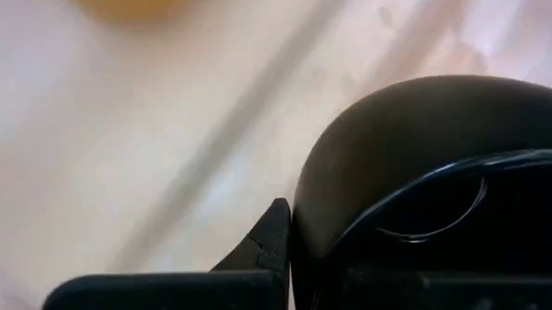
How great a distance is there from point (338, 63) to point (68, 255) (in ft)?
0.80

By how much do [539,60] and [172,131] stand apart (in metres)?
0.34

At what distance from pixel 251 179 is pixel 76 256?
126 millimetres

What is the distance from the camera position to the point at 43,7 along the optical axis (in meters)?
0.20

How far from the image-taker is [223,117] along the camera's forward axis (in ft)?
0.66

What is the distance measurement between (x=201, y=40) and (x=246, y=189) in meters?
0.11

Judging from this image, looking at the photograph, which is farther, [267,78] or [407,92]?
[267,78]

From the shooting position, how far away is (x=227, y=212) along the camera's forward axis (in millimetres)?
233

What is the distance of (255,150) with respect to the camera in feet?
0.80

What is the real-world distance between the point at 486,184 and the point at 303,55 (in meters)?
0.18

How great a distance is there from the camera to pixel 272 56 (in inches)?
8.33

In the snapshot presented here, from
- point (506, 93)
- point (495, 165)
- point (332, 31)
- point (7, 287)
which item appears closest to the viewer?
point (495, 165)

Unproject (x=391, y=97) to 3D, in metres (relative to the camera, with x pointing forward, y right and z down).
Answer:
(0.092, 0.035, -0.017)

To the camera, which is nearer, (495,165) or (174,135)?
(495,165)

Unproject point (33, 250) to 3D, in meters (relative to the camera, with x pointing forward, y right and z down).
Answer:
(0.172, -0.144, 0.057)

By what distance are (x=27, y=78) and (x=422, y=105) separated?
22.9 centimetres

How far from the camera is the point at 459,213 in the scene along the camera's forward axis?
0.14m

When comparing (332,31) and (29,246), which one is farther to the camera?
(332,31)

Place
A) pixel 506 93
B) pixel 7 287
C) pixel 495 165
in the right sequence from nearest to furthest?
pixel 495 165
pixel 506 93
pixel 7 287

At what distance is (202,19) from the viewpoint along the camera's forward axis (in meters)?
0.21

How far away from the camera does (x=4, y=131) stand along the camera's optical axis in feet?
0.59

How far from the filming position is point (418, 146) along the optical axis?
2.73 inches

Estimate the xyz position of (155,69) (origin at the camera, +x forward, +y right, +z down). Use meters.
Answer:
(0.200, -0.081, -0.057)
